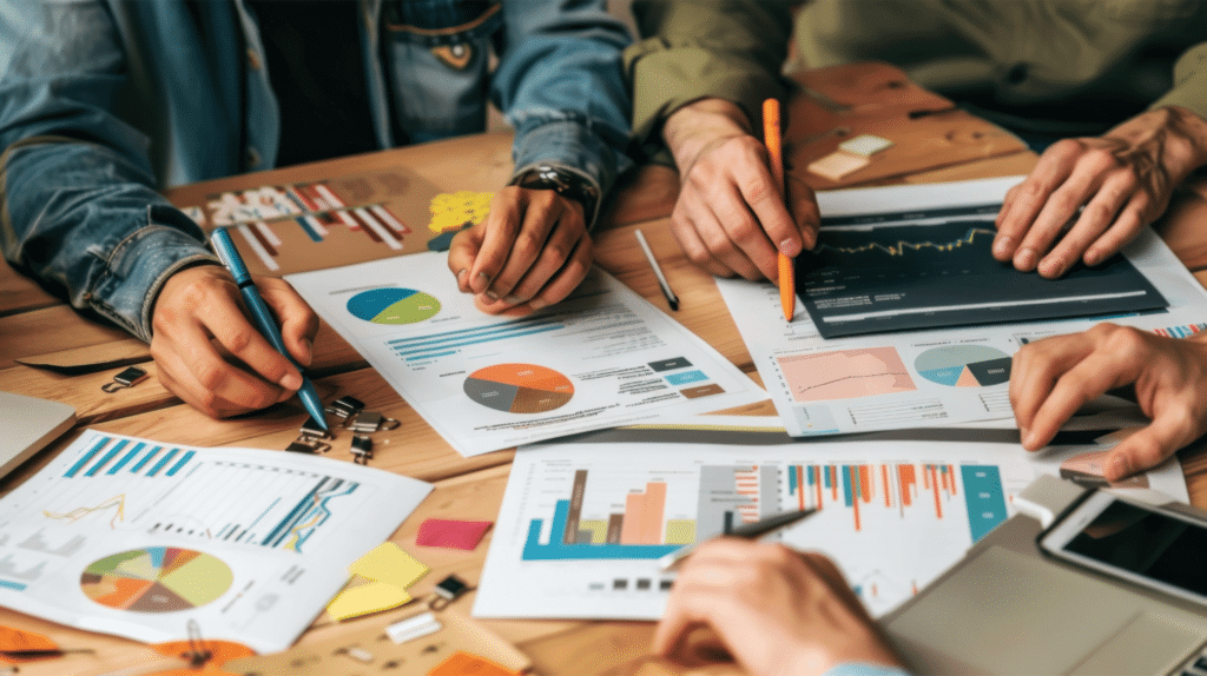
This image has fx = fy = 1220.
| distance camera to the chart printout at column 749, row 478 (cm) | 60.1 |
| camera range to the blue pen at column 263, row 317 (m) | 0.665 |
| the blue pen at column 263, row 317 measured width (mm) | 10 |
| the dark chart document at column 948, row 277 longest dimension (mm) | 228 |
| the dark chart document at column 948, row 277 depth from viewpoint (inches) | 30.1 |
